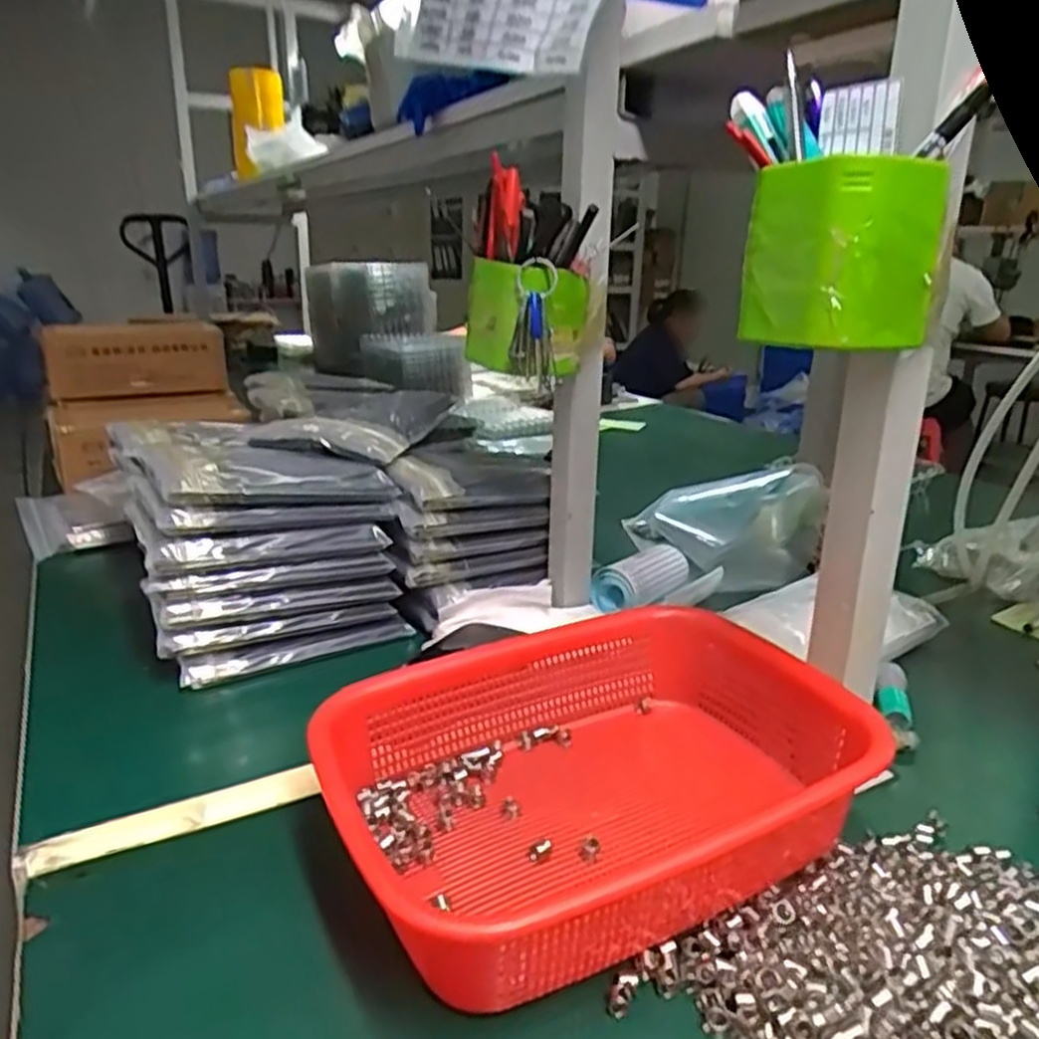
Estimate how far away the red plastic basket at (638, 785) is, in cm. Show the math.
Opposite edges: (396, 937), (868, 703)
True size ≈ 29.4 cm
Apparent size = sqrt((868 - 396)^2 + (937 - 703)^2) = 527 px
Focal length ≈ 800 px
Distance from the camera = focal length * true size / apparent size = 800 * 29.4 / 527 = 44.6 cm
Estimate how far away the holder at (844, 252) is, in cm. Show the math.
Opposite edges: (744, 252), (941, 252)
True size ≈ 9.3 cm
Apparent size = 941 - 744 = 197 px
Distance from the camera = focal length * true size / apparent size = 800 * 9.3 / 197 = 37.8 cm
